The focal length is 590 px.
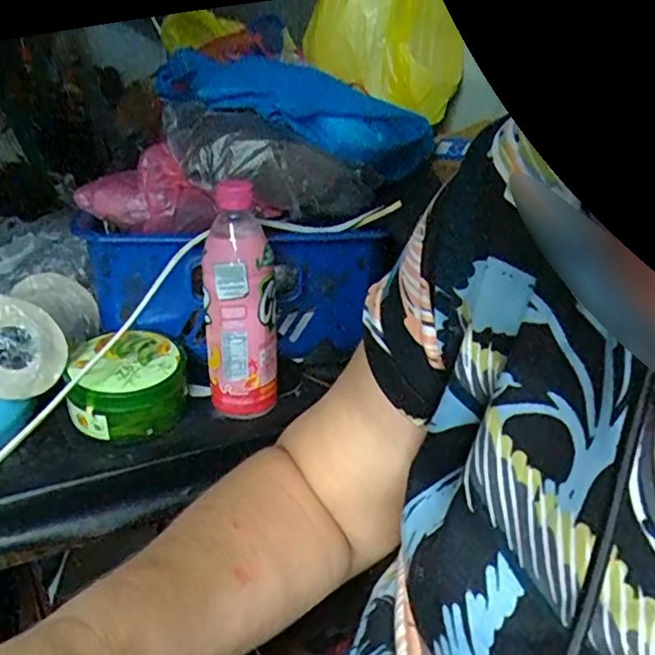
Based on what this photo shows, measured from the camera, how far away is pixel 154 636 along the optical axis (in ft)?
0.689

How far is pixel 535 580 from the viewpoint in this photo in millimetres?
200

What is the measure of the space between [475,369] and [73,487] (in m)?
0.374

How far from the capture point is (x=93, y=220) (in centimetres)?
60.3

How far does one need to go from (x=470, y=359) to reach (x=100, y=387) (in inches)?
14.21

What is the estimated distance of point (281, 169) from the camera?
0.544 meters

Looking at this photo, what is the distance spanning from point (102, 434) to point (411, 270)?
1.157 ft

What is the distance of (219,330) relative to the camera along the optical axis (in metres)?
0.509

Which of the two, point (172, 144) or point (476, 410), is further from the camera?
point (172, 144)

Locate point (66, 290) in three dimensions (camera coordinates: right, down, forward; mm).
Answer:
(-257, -36, 582)

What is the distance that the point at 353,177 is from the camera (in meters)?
0.585

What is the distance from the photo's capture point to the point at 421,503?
26.3 cm

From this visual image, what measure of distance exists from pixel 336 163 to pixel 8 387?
0.354m

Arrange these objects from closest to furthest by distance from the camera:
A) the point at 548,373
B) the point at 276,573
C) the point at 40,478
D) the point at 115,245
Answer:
the point at 548,373 → the point at 276,573 → the point at 40,478 → the point at 115,245

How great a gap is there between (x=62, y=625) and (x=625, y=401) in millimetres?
197

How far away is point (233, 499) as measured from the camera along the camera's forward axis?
0.307 meters

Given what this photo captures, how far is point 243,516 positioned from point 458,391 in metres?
0.128

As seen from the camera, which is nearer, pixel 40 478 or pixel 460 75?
pixel 40 478

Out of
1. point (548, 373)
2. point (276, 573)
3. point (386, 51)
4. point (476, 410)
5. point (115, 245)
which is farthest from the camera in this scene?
point (386, 51)

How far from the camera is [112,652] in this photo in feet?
0.618

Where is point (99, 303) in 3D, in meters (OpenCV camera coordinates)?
(-0.223, -0.024, 0.578)

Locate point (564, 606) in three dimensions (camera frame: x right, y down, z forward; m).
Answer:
(0.076, 0.090, 0.190)

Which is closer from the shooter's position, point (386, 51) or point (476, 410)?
point (476, 410)
